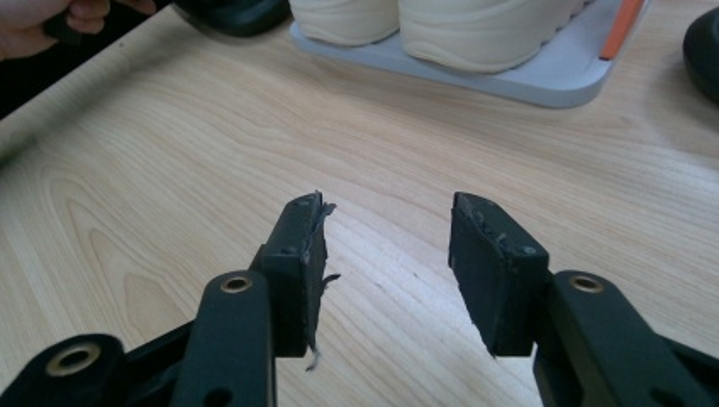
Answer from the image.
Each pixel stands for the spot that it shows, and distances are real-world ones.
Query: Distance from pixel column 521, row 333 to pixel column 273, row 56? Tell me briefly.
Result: Roughly 304 mm in a straight line.
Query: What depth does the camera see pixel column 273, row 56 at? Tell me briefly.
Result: 316 mm.
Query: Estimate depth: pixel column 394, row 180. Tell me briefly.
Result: 205 mm from the camera.
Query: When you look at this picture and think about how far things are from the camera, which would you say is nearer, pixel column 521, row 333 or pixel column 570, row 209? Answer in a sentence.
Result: Pretty sure it's pixel column 521, row 333.
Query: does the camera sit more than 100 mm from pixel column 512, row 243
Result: no
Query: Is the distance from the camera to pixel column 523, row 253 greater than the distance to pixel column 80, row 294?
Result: no
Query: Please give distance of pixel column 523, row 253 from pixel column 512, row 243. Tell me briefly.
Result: Just about 4 mm.
